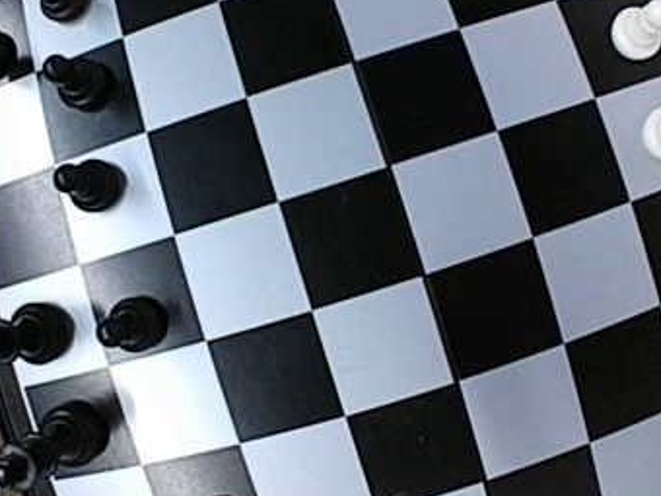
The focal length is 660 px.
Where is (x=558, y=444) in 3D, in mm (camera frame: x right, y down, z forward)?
(66, 58, 179)

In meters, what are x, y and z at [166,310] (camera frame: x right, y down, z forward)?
(-0.047, 0.018, 0.185)

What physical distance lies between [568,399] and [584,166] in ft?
0.218

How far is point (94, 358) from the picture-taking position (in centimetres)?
18.7

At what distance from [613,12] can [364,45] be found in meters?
0.077

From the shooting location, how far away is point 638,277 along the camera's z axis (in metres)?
0.177

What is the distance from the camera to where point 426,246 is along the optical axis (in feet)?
0.593

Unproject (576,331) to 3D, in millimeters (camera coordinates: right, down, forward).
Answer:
(69, 25, 178)

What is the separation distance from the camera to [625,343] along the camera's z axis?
0.177 m

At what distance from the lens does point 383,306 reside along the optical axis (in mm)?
182

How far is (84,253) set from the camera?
7.37 inches

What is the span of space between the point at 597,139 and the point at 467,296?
5.9cm

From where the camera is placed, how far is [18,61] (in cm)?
19.0

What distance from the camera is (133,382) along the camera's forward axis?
18.6cm

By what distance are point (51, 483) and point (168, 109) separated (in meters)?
0.123

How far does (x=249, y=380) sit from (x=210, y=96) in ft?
0.269

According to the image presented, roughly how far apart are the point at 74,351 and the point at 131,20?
4.02 inches

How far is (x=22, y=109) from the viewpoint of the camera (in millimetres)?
189
